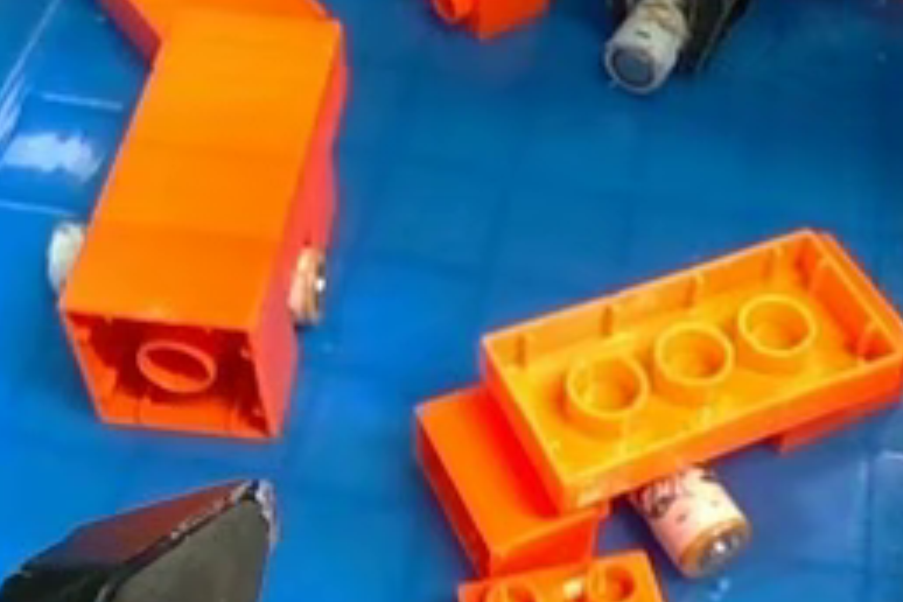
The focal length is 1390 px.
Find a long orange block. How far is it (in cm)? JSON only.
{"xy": [638, 386], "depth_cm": 20.7}
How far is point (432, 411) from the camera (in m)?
0.211
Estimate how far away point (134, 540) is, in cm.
8.1
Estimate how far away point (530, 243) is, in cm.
24.9
